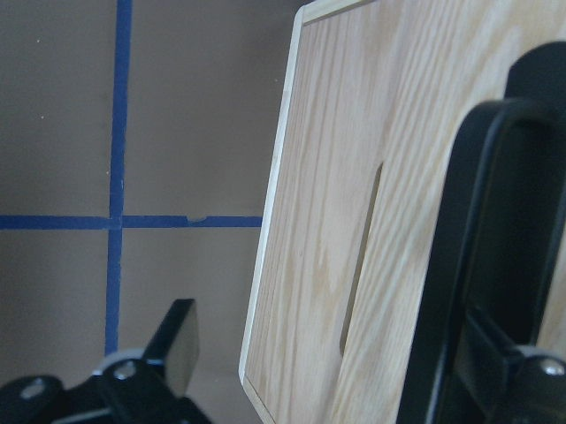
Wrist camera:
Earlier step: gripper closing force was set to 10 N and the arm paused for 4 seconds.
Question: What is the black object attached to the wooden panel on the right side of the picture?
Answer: A black handle

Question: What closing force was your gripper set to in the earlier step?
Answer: My gripper's closing force was set to 10 N.

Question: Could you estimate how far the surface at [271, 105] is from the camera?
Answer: 35 cm

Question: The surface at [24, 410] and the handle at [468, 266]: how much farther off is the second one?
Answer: 4 cm

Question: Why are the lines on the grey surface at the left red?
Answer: The lines on the grey surface are blue, not red.

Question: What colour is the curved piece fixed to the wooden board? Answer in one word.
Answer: Black

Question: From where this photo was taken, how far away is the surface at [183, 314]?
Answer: 13 cm

